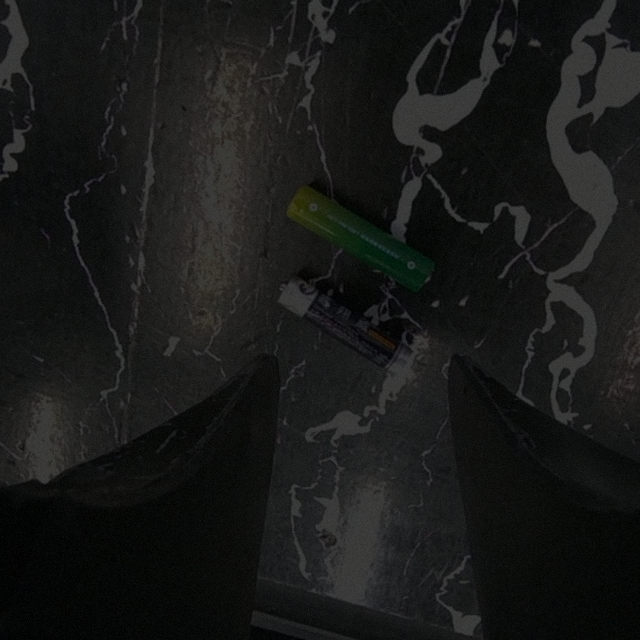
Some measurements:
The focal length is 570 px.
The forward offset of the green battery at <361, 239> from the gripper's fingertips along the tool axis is 1.3 inches.
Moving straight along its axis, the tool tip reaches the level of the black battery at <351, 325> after 0.8 inches.
